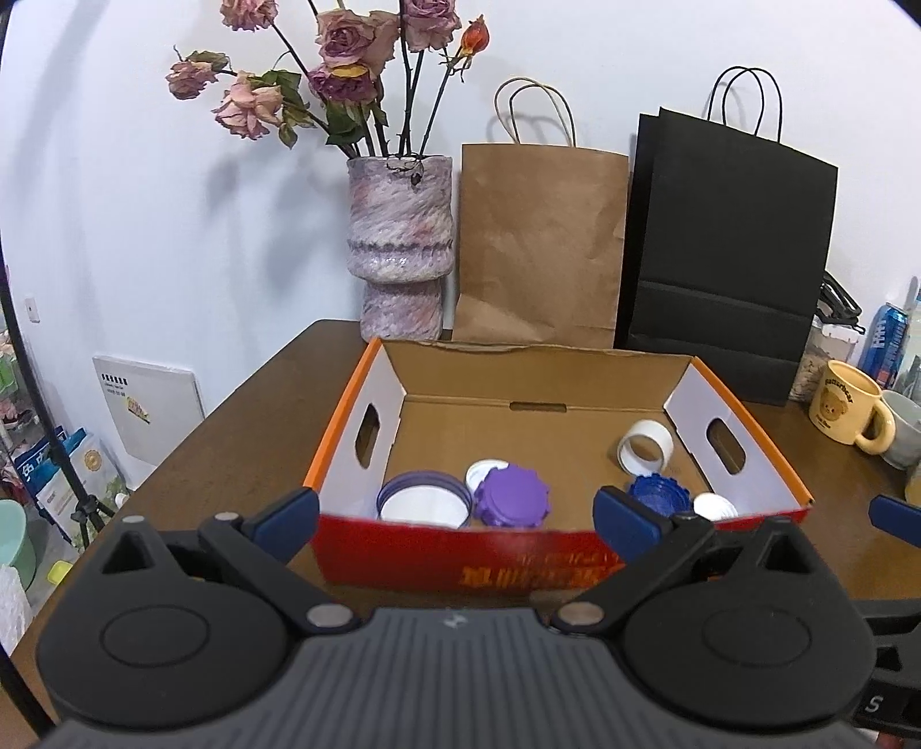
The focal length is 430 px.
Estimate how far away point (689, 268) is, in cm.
42.2
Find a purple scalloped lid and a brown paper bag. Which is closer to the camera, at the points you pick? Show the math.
Purple scalloped lid: pixel (516, 502), depth ≈ 27.9 cm
Brown paper bag: pixel (539, 242), depth ≈ 48.8 cm
Comparison: 27.9 < 48.8
Answer: purple scalloped lid
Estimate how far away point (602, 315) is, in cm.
50.2
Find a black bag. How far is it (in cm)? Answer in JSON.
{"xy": [726, 248], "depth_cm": 40.1}
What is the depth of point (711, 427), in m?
0.348
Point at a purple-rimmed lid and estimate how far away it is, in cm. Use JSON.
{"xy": [423, 506], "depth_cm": 29.9}
